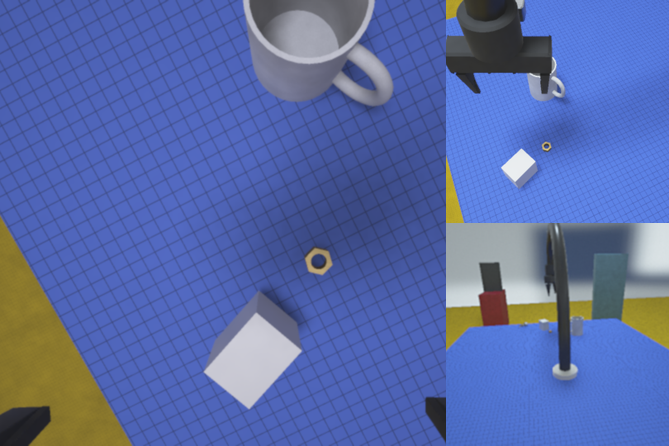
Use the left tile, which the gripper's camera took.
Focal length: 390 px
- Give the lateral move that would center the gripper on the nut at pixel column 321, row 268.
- right by 4.9 cm
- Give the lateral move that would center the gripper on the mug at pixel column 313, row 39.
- right by 4.2 cm
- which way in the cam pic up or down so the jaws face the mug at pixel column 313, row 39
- up
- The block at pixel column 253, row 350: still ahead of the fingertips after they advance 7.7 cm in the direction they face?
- yep
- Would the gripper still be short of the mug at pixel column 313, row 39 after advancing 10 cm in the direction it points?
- yep
